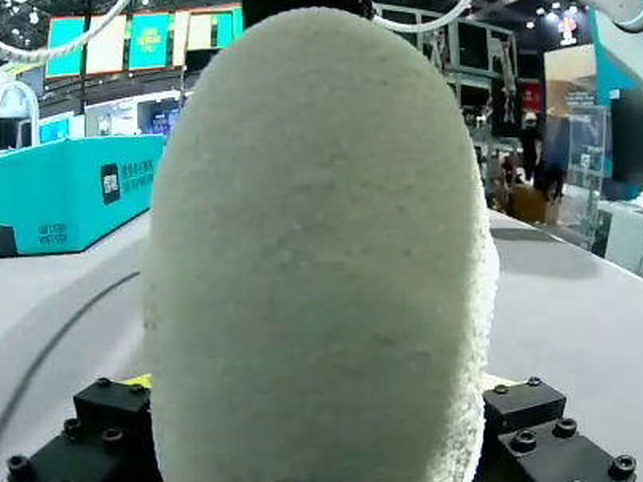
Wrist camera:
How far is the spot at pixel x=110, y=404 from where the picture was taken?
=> 2.6 inches
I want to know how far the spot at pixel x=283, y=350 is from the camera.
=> 1.8 inches
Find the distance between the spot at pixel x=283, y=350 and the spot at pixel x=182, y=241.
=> 0.9 inches
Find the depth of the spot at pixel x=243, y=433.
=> 1.8 inches
